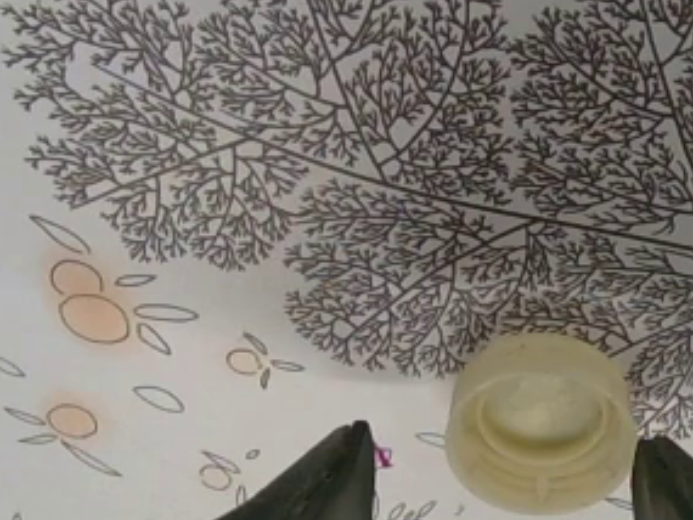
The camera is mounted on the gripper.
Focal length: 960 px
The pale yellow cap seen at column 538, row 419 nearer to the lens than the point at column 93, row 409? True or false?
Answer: true
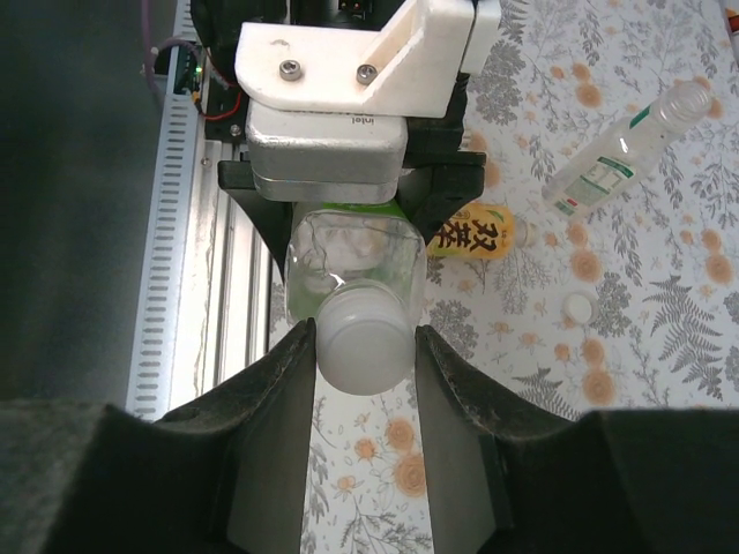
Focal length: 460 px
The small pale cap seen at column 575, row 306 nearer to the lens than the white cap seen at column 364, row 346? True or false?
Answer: false
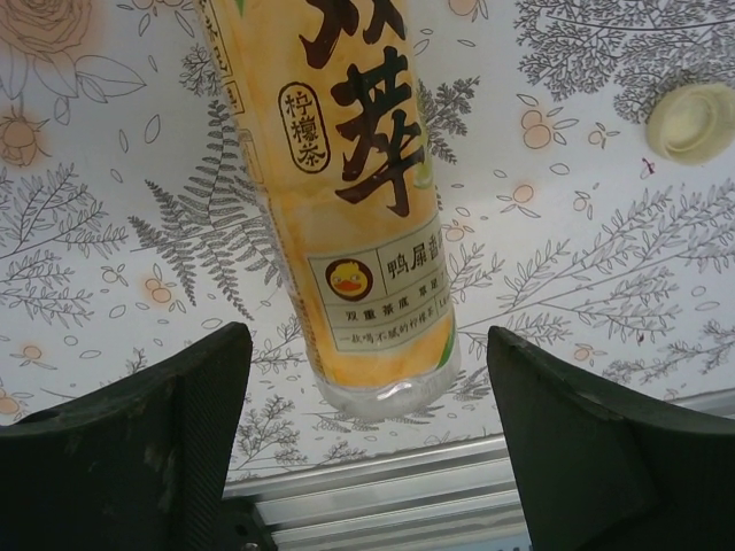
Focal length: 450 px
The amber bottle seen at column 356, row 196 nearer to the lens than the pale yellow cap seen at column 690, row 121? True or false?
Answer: true
